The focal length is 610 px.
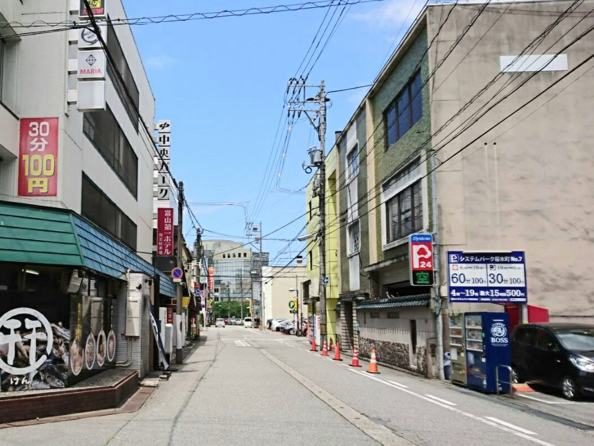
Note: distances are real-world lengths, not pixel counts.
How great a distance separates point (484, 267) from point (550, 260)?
240 cm

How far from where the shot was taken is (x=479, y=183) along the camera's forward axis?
63.8ft

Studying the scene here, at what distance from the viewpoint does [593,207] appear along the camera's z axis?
19.2 meters

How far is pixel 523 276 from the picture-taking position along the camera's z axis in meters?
18.2

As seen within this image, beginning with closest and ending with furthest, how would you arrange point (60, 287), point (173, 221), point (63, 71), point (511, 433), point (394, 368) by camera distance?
point (511, 433), point (60, 287), point (63, 71), point (394, 368), point (173, 221)

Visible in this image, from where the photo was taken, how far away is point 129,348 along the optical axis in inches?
647

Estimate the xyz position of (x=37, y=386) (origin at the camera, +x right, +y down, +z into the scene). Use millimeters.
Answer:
(-4363, 2753, 10304)

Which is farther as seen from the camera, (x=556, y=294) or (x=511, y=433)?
(x=556, y=294)

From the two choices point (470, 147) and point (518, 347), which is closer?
point (518, 347)

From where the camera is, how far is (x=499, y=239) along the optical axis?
19285 mm

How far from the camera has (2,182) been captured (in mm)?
13152

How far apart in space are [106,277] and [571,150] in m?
14.7

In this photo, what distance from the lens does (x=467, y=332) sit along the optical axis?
15785 millimetres

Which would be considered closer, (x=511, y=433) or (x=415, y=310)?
(x=511, y=433)

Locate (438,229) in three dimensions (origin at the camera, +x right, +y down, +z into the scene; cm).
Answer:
(446, 19, 1918)

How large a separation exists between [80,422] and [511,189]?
14763 millimetres

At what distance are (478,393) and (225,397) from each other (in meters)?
6.25

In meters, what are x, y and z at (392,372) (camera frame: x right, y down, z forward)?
(3.35, 5.24, 21.28)

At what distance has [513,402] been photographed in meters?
13.3

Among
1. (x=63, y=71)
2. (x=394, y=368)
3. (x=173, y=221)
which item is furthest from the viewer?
(x=173, y=221)

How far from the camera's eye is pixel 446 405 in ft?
40.9

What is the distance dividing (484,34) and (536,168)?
468 centimetres

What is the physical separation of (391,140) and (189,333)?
2446 centimetres
